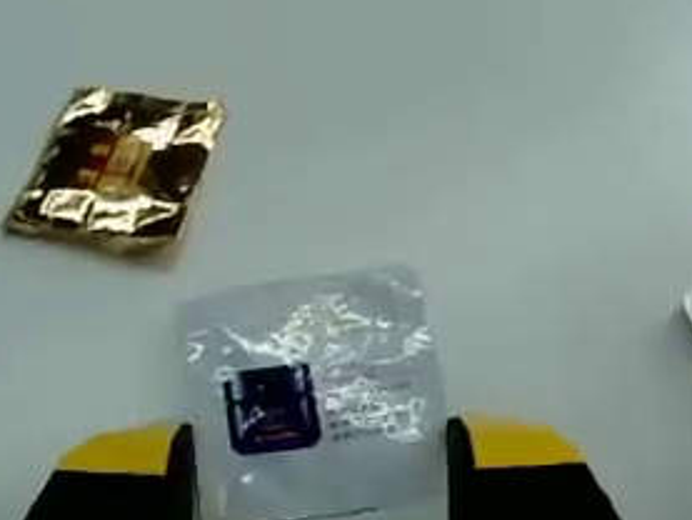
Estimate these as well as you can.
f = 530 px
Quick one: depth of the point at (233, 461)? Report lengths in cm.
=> 12.4
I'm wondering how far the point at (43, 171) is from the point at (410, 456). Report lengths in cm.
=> 14.6
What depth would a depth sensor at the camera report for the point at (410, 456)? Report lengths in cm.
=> 12.7
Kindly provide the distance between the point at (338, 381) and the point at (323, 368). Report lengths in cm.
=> 0.5
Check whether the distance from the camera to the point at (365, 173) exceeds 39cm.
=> No.
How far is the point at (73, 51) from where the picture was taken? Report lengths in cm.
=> 18.5
